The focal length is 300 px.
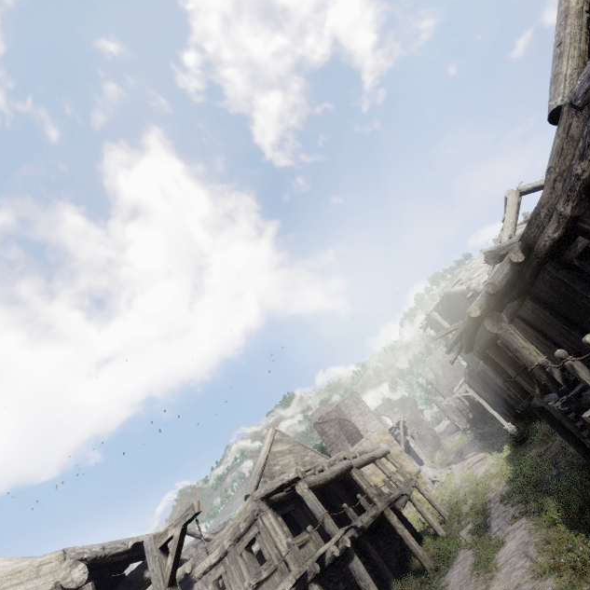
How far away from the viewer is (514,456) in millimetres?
18464

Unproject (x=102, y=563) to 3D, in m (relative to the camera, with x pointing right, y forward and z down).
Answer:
(-4.60, 7.18, 6.44)

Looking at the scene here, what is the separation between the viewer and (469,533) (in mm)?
11710

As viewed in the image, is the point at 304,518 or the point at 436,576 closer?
the point at 436,576

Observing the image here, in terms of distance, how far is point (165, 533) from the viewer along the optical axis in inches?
232

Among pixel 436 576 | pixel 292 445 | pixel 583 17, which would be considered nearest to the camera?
pixel 583 17

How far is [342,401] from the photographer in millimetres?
32307

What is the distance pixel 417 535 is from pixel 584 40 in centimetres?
2353

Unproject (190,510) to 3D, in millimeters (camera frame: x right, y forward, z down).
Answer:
(-2003, 5750, 4142)

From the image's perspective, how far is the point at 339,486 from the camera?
17.3 meters

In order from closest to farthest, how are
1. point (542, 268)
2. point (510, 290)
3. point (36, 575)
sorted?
point (36, 575)
point (542, 268)
point (510, 290)

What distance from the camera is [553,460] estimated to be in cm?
1224

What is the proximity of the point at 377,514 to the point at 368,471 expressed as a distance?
59.2 feet

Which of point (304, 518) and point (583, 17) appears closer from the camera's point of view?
point (583, 17)

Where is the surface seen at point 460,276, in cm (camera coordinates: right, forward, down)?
(1401, 2514, -159)

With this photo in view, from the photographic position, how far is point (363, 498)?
43.3 ft

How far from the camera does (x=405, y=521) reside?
62.1 ft

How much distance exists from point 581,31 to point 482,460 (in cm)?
2753

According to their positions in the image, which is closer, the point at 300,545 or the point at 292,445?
the point at 300,545

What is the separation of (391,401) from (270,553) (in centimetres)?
4553

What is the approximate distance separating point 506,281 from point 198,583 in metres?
16.6

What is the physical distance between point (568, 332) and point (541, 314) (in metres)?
0.84

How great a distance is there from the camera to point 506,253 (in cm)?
845
